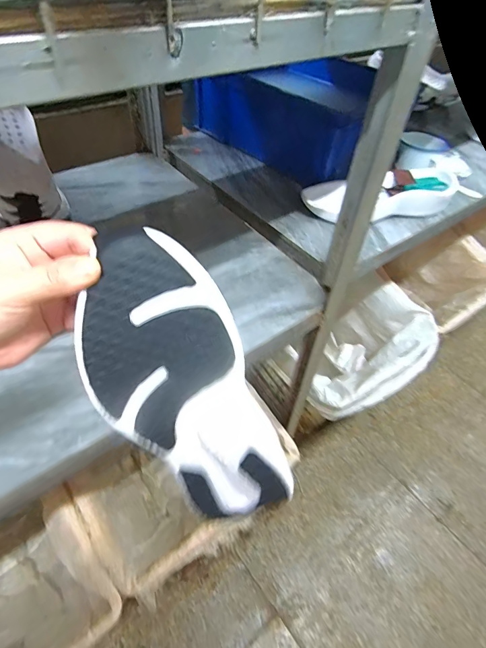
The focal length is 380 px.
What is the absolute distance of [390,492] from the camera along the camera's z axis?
137.9 cm

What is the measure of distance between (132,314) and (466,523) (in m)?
1.57

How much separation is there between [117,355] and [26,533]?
103.2cm

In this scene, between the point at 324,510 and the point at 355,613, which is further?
the point at 324,510

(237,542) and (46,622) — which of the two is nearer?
(46,622)

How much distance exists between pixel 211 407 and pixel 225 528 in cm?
69.4

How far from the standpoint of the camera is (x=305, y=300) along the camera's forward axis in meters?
0.63

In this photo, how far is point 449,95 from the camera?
4.318ft

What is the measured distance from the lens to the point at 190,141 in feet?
3.30

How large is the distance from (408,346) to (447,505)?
2.118ft

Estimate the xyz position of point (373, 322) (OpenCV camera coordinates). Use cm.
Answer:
(46.8, -0.6, 134.5)

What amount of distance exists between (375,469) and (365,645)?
1.747ft

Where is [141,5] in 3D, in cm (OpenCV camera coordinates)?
(-5.5, -17.2, 20.4)

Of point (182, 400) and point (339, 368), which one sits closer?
point (182, 400)

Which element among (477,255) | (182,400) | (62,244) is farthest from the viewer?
(477,255)

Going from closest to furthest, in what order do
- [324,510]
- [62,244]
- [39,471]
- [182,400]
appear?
[62,244] < [182,400] < [39,471] < [324,510]

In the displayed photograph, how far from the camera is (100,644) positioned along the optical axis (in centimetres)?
103.4

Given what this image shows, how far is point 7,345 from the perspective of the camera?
0.24 metres

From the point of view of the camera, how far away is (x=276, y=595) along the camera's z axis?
1.13m

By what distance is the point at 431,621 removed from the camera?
1141 mm

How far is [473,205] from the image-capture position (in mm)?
881

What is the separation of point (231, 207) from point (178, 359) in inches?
25.06

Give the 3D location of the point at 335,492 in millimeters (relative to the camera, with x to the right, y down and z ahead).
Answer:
(336, 609, 1365)
